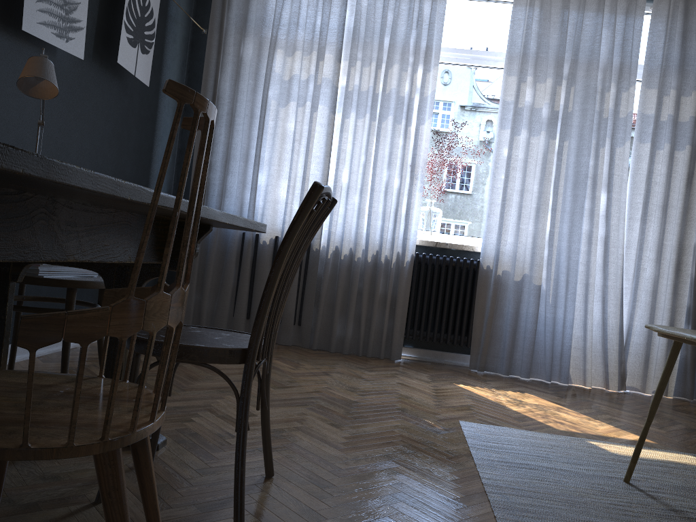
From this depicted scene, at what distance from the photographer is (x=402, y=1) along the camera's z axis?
13.3 feet

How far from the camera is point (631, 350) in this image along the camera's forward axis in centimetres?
390

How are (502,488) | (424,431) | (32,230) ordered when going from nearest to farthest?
(32,230) < (502,488) < (424,431)

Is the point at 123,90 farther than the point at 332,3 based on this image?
No

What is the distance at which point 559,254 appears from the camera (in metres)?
3.94

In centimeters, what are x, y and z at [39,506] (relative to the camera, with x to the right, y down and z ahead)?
(-70, 54, 137)

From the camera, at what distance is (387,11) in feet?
13.2

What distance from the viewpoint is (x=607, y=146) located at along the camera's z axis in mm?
3949

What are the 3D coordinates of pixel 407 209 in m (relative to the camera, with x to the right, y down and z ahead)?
(0.40, -0.41, 4.02)

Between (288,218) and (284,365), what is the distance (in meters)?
1.14

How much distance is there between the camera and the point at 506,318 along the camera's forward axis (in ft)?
13.1

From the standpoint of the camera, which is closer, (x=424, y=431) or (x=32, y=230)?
(x=32, y=230)

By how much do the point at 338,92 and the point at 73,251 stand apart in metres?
3.06

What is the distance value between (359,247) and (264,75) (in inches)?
54.2

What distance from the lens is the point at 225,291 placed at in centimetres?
416

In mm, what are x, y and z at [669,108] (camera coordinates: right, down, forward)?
(2086, -1054, 3914)

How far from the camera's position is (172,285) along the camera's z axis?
1044 mm

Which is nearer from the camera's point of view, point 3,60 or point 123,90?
point 3,60

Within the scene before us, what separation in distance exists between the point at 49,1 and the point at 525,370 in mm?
3323

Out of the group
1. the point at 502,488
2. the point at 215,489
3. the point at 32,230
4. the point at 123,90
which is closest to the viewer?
the point at 32,230

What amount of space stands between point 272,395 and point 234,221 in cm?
127

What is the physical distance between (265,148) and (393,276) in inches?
49.5
